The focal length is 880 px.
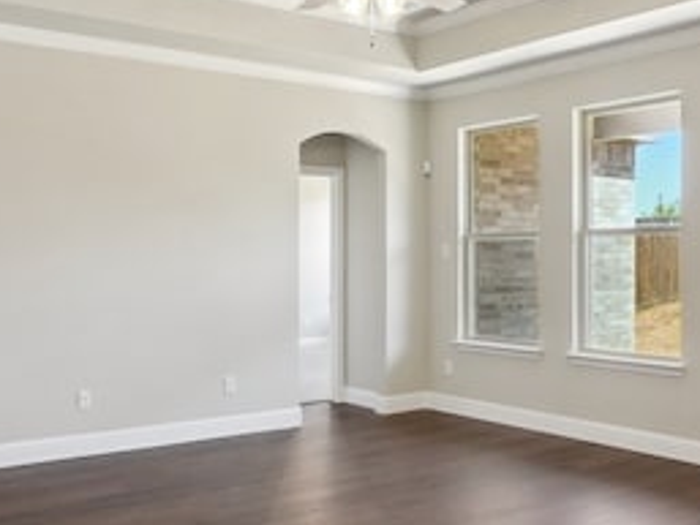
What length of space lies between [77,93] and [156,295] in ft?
4.66

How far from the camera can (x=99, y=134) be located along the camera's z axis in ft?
19.2

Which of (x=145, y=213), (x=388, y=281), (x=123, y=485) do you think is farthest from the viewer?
(x=388, y=281)

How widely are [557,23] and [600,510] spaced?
9.80 ft

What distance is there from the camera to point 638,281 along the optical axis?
5955mm

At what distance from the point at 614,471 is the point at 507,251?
2.20m

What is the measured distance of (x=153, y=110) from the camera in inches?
238

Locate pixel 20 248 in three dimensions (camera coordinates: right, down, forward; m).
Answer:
(-2.03, -0.09, 5.56)

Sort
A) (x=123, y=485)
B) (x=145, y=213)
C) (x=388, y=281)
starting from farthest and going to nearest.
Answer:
(x=388, y=281)
(x=145, y=213)
(x=123, y=485)

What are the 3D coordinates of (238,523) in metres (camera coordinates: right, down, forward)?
(-0.54, 1.28, 4.33)

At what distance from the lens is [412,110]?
7.45 m

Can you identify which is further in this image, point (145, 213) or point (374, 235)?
point (374, 235)

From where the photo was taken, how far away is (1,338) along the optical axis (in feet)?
18.0

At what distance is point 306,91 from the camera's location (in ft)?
22.3

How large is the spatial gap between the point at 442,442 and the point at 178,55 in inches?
128

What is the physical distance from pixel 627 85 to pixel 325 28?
213 centimetres

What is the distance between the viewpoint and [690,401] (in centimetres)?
546

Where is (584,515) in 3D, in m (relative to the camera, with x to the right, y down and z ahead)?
(1.19, 1.28, 4.38)

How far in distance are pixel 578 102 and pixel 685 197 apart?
112cm

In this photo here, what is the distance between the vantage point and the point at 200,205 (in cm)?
626

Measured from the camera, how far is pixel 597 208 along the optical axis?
6262mm

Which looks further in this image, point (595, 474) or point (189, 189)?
point (189, 189)

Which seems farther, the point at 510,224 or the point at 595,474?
the point at 510,224
